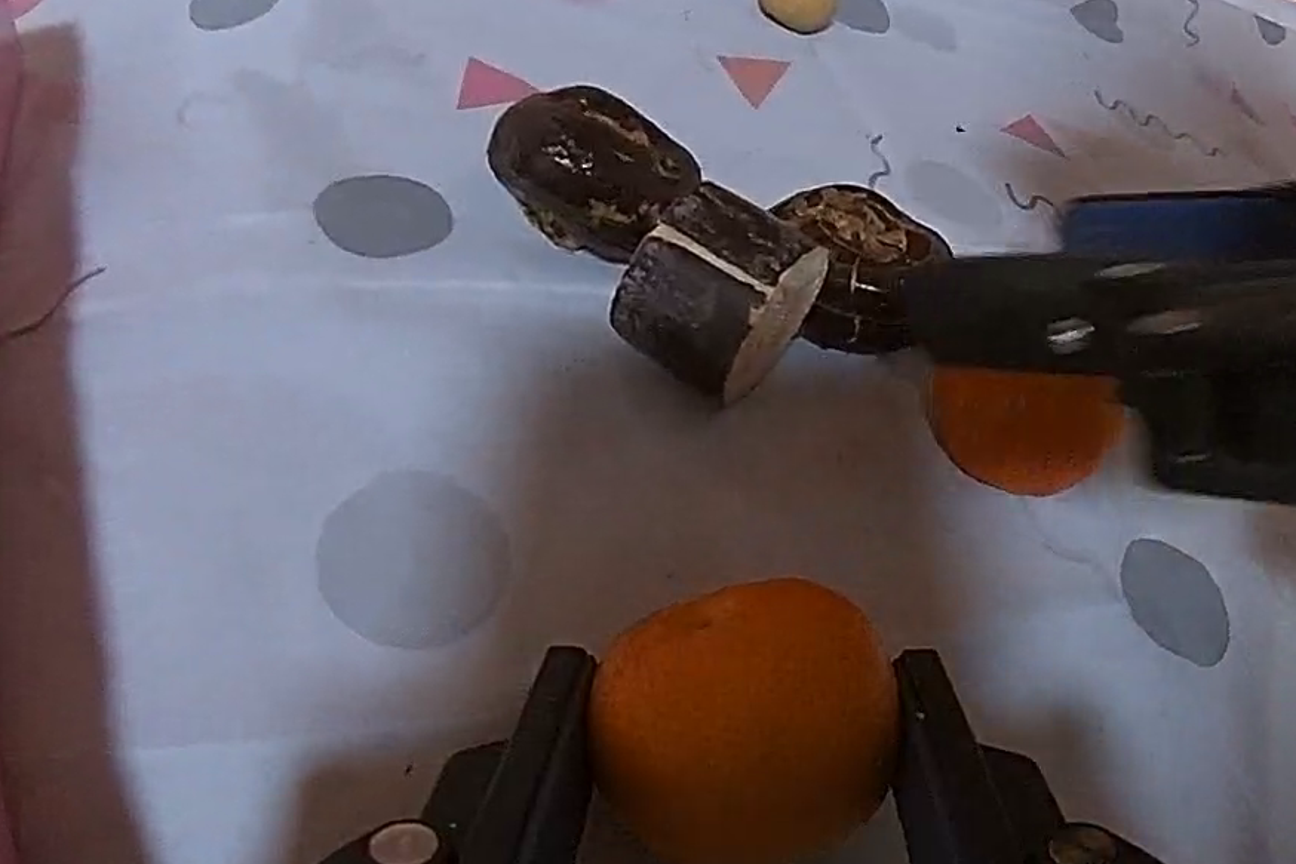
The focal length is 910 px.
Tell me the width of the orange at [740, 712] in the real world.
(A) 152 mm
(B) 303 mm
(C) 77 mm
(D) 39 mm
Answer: D
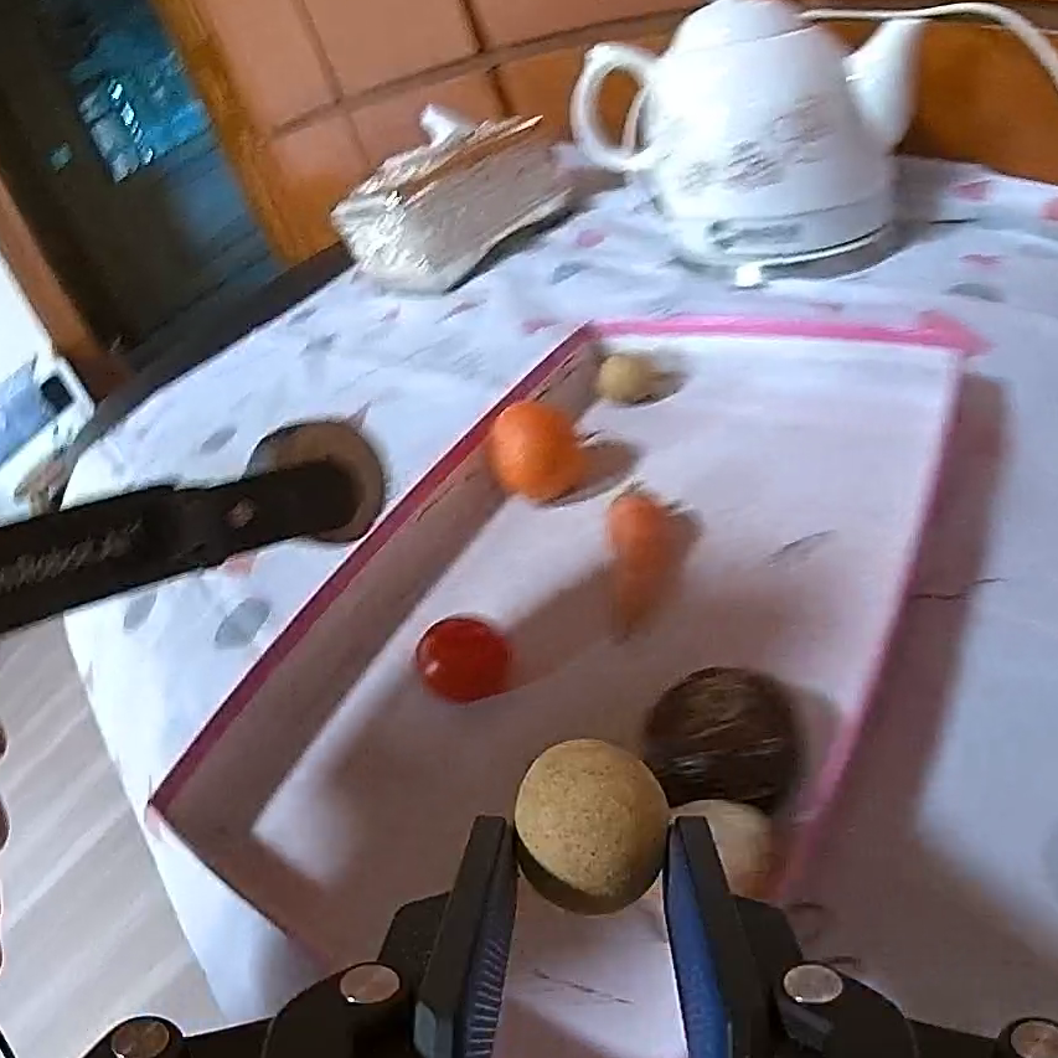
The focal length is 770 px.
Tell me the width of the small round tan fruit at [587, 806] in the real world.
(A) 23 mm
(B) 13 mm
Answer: A
